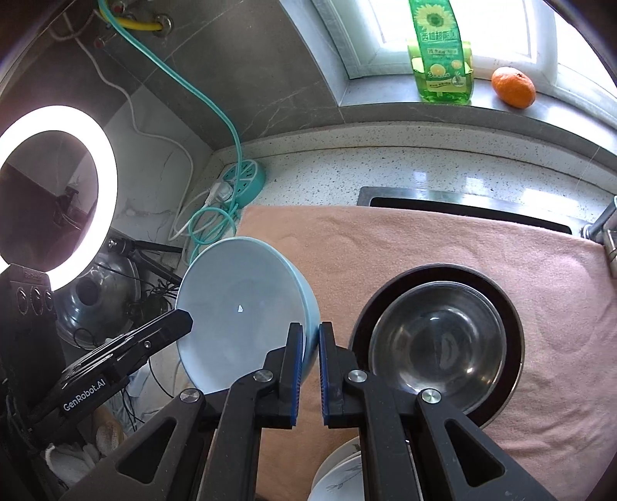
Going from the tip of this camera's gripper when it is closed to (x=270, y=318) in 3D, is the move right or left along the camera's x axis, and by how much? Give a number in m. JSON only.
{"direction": "left", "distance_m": 0.026}

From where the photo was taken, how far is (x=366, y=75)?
0.333m

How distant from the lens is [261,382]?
0.246ft

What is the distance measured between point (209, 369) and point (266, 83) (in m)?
0.411

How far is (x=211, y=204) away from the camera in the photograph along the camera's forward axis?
42.0 centimetres

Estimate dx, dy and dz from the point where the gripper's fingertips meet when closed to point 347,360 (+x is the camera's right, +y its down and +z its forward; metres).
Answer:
(0.014, 0.002, -0.038)

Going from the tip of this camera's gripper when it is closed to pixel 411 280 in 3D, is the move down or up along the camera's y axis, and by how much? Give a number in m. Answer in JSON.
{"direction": "up", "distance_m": 0.026}

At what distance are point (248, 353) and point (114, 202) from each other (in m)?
0.309

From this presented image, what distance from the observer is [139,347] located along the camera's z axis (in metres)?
0.110

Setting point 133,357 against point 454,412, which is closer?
point 454,412

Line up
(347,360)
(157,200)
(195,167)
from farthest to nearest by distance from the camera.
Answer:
(195,167) > (157,200) > (347,360)

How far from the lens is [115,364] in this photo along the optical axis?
0.085 meters

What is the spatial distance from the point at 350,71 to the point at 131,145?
1.500 feet

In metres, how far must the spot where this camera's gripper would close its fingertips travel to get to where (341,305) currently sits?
0.141

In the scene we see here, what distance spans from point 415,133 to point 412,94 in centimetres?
6.8

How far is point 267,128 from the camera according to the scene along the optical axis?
16.52 inches

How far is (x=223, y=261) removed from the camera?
0.488 ft

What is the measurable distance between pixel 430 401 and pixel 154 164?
1.861 ft

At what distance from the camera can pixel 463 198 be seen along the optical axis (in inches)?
10.86

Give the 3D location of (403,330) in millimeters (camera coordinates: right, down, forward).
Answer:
(74, 50, 176)

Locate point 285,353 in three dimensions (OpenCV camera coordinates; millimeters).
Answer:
(-10, 35, 93)

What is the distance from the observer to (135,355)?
0.335 ft

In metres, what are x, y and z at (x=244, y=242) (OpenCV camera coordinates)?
(-0.039, -0.015, 0.137)

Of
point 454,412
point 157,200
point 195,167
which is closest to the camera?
point 454,412

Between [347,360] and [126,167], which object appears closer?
[347,360]

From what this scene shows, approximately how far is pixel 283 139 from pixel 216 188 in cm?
16.3

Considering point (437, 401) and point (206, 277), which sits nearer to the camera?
point (437, 401)
